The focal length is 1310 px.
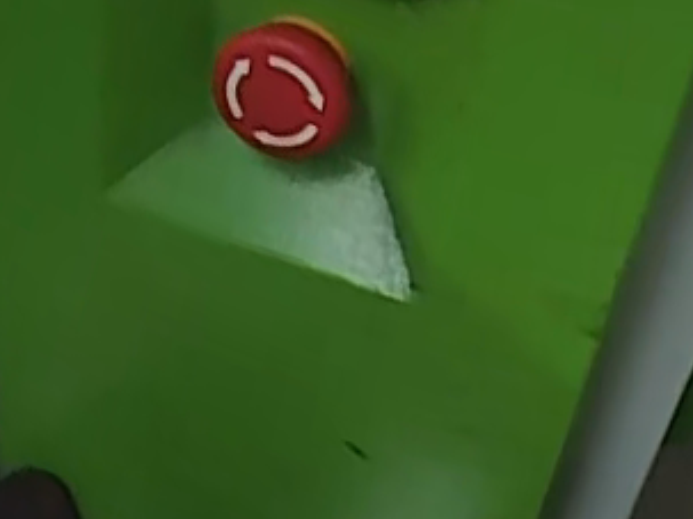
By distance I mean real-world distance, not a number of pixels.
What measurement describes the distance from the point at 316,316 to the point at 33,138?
97 millimetres

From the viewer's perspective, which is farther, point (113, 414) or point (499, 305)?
point (113, 414)

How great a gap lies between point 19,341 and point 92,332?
30 mm

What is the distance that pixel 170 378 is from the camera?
42.1 cm

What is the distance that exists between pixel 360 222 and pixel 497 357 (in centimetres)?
5.4

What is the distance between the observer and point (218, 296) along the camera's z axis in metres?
0.392

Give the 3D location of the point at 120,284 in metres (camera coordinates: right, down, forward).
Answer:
(-0.070, 0.008, 0.404)

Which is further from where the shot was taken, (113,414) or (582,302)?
(113,414)

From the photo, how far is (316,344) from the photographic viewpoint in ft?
1.284

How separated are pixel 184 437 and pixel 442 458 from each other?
0.090 meters

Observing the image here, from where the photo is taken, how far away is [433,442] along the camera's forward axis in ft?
1.321

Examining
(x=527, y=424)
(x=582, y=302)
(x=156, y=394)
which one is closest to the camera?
(x=582, y=302)

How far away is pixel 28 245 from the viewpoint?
40.4 cm

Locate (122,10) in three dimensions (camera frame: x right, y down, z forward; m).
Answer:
(-0.060, -0.066, 0.346)

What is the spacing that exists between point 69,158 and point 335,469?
0.132m

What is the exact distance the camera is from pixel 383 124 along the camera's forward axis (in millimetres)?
364

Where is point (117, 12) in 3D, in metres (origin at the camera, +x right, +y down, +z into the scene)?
(-0.061, -0.066, 0.347)

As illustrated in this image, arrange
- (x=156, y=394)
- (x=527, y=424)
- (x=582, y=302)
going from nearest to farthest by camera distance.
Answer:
(x=582, y=302) → (x=527, y=424) → (x=156, y=394)

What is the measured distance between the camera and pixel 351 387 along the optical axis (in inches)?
15.66

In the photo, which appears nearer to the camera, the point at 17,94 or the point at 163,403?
the point at 17,94

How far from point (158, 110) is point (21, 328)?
10.5cm

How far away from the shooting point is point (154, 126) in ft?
1.214

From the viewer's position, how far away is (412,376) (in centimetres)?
38.7
